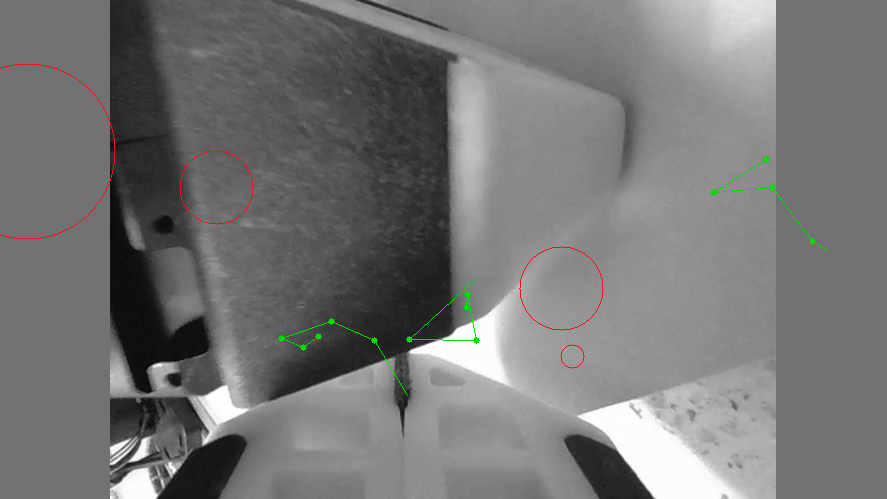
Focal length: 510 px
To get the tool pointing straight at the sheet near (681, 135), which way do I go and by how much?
4.2 centimeters right, 4.6 centimeters up
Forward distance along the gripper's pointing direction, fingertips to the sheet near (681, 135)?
0.6 centimeters
